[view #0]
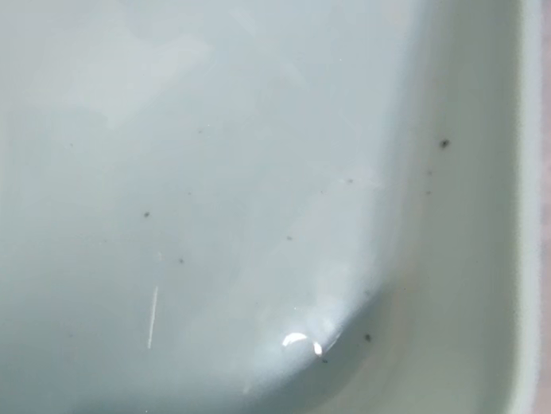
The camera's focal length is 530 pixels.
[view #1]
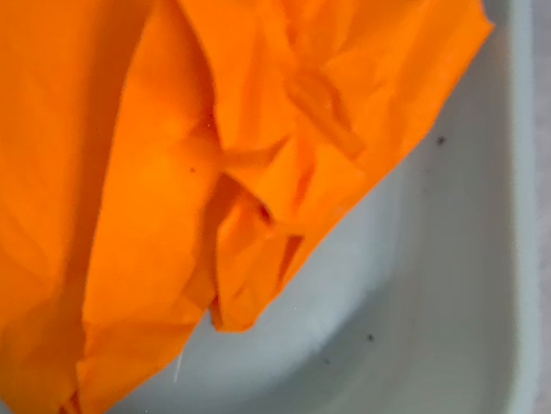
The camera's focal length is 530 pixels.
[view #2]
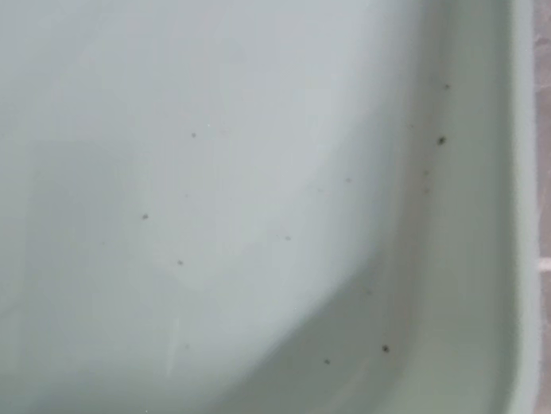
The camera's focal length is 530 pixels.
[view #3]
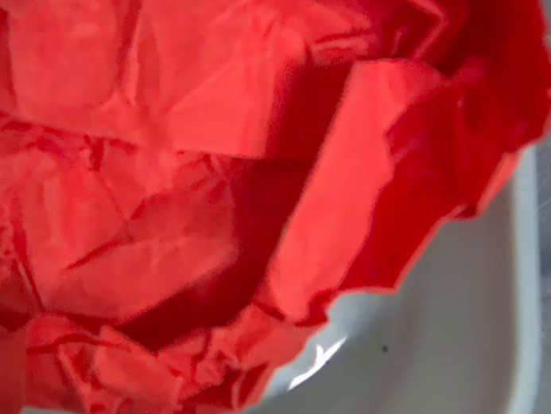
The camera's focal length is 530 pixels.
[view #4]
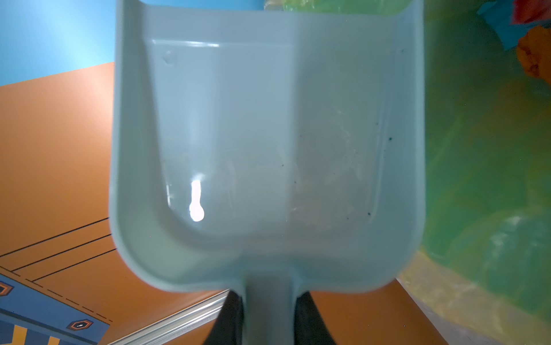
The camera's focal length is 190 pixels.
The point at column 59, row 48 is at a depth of one hundred ninety-one millimetres.
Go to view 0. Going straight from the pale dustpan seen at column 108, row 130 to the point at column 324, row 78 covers thirty-nine millimetres.
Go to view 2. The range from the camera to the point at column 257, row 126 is one hundred five millimetres.
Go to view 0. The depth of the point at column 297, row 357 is one hundred three millimetres.
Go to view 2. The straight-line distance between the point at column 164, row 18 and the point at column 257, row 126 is twenty-six millimetres.
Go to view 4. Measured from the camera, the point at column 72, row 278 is three hundred seventy-four millimetres away.
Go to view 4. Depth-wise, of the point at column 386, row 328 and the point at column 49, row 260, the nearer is the point at column 49, row 260.
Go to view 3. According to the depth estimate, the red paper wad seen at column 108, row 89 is seventy-four millimetres from the camera.
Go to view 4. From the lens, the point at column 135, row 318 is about five hundred eighteen millimetres away.
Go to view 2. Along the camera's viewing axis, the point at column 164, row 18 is ninety-nine millimetres out.
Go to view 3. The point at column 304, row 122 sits eighty-four millimetres from the camera.
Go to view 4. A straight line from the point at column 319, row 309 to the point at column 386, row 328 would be one hundred seventy-one millimetres long.
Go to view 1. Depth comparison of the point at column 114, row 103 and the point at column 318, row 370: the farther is the point at column 318, row 370.
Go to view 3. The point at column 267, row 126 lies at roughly eighty-three millimetres from the camera.
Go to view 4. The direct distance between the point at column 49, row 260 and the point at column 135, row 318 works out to two hundred eighty-nine millimetres.
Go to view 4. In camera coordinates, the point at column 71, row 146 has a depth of two hundred fifty-eight millimetres.
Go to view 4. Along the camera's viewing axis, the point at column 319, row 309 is five hundred sixty-one millimetres out.
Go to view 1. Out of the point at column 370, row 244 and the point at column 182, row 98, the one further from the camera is the point at column 370, row 244.
